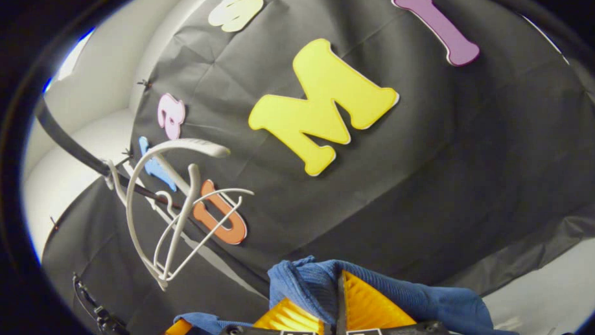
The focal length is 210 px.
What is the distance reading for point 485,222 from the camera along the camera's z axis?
1.491 feet

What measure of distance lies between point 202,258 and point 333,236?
29.87 inches

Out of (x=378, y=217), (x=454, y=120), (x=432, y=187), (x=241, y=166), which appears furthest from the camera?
(x=241, y=166)

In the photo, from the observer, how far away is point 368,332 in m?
0.05

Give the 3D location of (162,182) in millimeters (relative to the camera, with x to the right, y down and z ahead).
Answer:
(-771, 65, 995)

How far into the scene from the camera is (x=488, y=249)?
488 millimetres

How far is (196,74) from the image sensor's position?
0.68 m

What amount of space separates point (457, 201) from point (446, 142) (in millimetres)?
211

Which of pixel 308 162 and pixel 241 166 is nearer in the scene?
pixel 308 162

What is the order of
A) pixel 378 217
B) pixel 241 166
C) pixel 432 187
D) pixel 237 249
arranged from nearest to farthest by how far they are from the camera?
pixel 432 187 < pixel 378 217 < pixel 241 166 < pixel 237 249

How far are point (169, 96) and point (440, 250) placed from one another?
1.32 meters

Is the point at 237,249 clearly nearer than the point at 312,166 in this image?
No

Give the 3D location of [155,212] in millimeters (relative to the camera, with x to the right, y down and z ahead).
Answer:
(-859, 259, 1003)

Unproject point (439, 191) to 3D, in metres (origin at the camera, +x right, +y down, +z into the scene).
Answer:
(0.384, 0.066, 0.470)

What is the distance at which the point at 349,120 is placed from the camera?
495mm

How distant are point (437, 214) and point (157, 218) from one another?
4.364 feet

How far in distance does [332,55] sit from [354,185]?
1.321 feet

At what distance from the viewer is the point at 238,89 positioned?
2.033 ft

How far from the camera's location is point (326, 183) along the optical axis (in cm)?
58.5

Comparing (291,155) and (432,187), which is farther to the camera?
(291,155)

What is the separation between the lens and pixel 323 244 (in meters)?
0.66

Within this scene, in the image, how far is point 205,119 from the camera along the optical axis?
0.72m

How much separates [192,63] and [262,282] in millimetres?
1186
